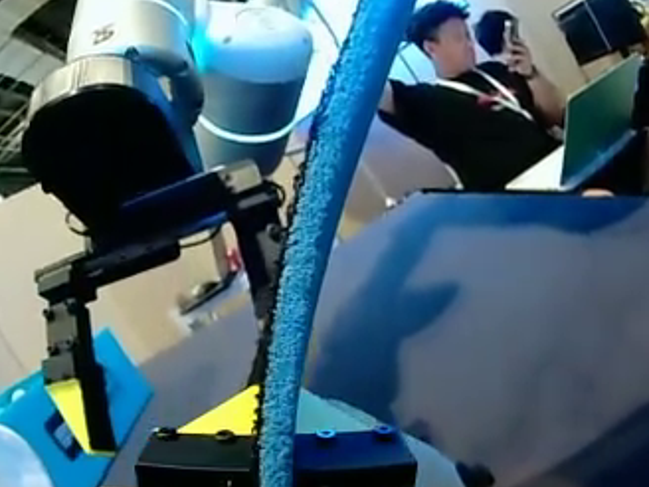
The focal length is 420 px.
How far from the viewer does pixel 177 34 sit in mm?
243

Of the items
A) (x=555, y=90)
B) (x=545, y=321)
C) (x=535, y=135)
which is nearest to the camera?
(x=545, y=321)

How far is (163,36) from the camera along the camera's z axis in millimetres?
228

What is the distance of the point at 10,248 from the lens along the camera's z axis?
202.9 cm

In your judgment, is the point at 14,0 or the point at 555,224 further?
the point at 14,0

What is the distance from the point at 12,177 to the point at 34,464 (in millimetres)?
7331

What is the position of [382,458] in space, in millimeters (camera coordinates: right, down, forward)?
(13, 43, 77)

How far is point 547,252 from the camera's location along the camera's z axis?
1.159 feet

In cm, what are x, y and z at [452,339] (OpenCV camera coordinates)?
(10.6, 7.8, 32.7)

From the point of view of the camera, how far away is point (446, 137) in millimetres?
1347

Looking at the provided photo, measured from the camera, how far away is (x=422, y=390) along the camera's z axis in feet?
0.937

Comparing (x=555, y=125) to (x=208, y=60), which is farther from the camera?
(x=555, y=125)

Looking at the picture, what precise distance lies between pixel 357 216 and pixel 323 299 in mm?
1598

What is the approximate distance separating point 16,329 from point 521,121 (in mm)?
2702

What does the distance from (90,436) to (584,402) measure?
0.788 ft

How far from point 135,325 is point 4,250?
968 mm

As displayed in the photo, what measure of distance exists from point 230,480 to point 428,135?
4.732ft

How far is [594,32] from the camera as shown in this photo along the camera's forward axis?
1.775 metres

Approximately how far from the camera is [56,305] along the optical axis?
0.581 feet

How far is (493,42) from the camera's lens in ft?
5.226

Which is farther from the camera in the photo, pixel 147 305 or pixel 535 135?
pixel 147 305

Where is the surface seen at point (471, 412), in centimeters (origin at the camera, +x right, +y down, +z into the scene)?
(9.3, 10.4, 23.3)

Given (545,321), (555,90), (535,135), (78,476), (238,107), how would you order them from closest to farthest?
(545,321) → (238,107) → (78,476) → (535,135) → (555,90)
